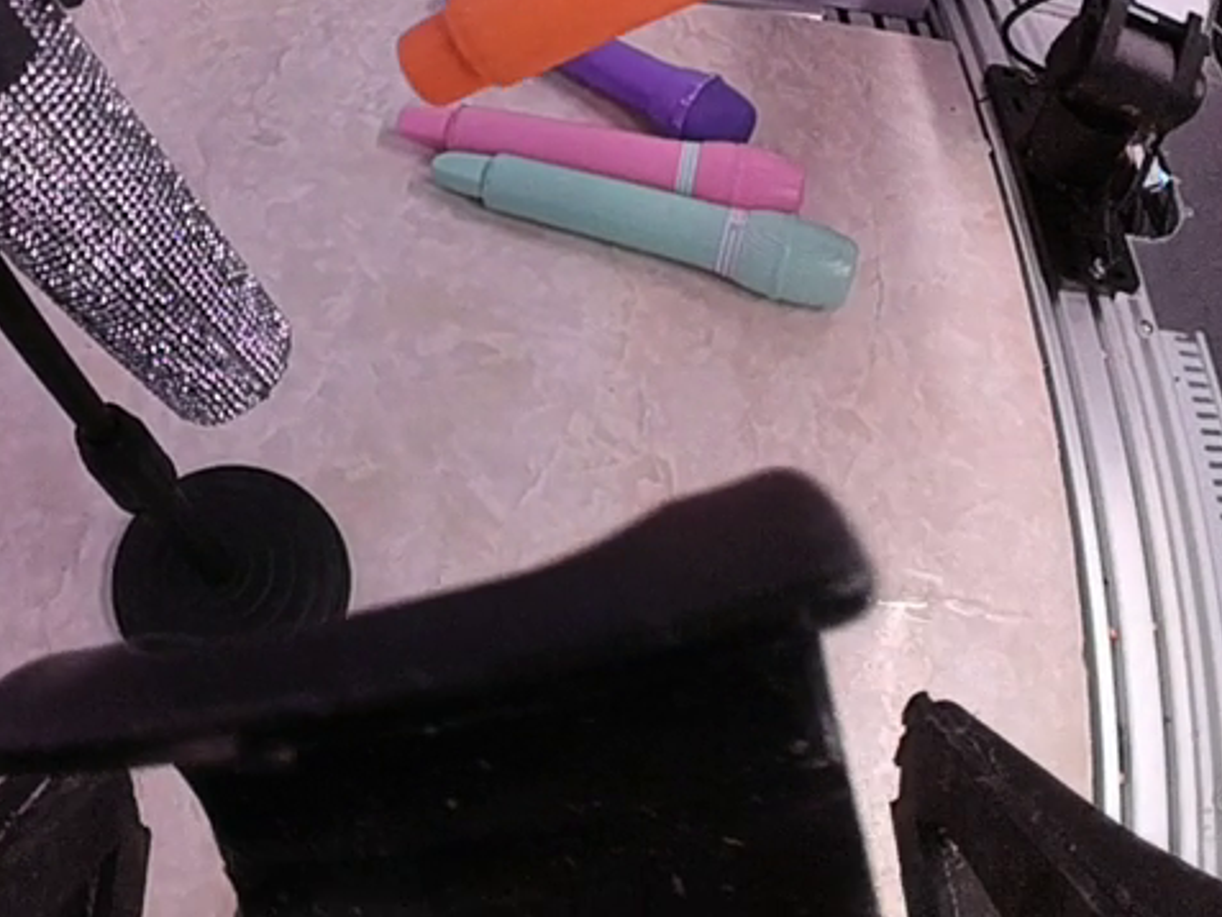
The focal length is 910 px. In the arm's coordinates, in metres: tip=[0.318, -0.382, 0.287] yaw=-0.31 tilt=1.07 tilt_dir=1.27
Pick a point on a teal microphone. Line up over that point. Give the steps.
Teal microphone: pixel (777, 257)
Going straight down, the gripper lands at: (534, 854)
Gap right in the image ≈ 0.132 m
Gap up in the image ≈ 0.270 m
Image right, in the arm's axes = (cos(yaw), sin(yaw)) = (cos(-0.31), sin(-0.31)) = (0.952, -0.305)
Image up, in the arm's axes = (-sin(yaw), cos(yaw)) = (0.305, 0.952)
Move = gap right × image right + gap up × image up = 0.132 × (0.952, -0.305) + 0.270 × (0.305, 0.952) = (0.208, 0.217) m
New position = tip + move = (0.318, -0.382) + (0.208, 0.217) = (0.526, -0.165) m
Distance to move = √(0.208² + 0.217²) = 0.301 m
Lined up before moving (within 0.02 m)? 0.301 ≥ 0.02, so no
